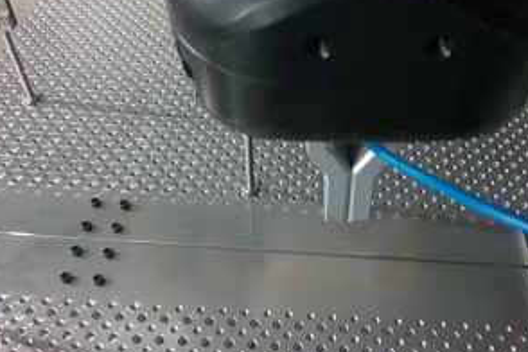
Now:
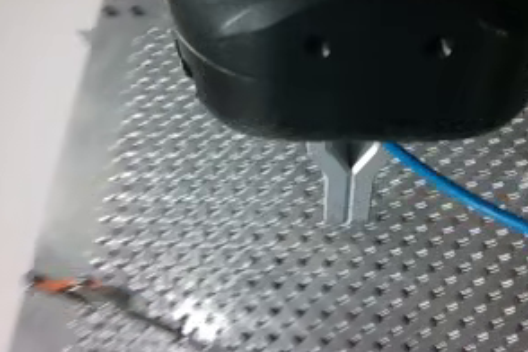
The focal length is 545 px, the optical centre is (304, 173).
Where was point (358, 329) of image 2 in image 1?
out of view
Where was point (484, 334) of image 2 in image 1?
out of view
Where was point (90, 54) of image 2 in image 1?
out of view
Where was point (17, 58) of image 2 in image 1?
out of view
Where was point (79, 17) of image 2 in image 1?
out of view
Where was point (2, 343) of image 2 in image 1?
out of view
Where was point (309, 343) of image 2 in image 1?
out of view
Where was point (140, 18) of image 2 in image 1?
out of view
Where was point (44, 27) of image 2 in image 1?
out of view
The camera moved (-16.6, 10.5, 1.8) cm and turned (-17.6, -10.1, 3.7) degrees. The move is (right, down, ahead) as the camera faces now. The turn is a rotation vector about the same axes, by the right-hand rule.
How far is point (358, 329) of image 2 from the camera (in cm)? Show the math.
In image 1: out of view, so can't triangulate
Depth by eye ~ 40.8 cm
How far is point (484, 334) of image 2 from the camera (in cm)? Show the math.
In image 1: out of view, so can't triangulate
Depth by eye ~ 39.3 cm
